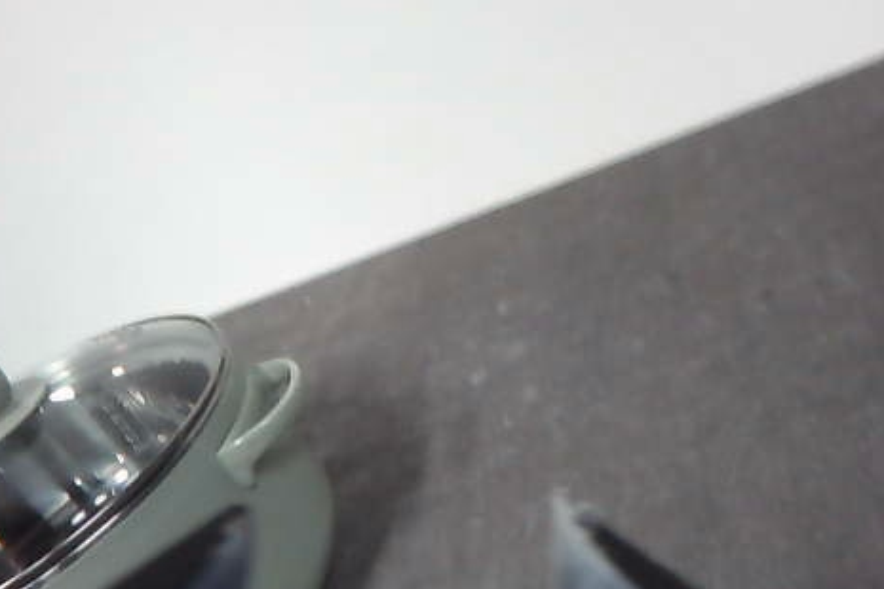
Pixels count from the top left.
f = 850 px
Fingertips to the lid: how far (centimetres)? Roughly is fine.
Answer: 37 cm
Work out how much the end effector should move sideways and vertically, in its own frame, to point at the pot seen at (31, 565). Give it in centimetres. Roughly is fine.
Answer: left by 15 cm and down by 13 cm
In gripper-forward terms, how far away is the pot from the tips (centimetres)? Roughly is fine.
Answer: 18 cm
